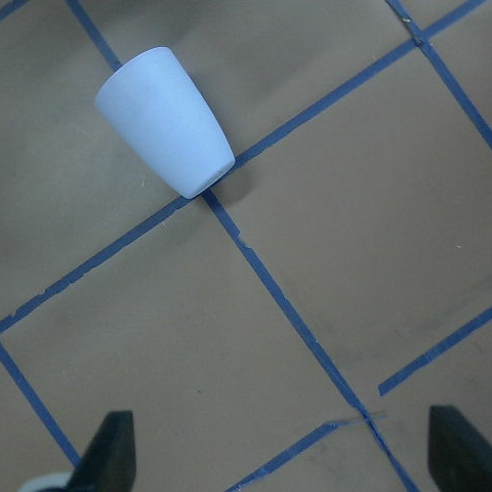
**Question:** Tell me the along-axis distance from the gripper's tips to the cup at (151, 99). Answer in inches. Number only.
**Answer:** 8.7

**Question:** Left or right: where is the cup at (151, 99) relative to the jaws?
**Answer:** left

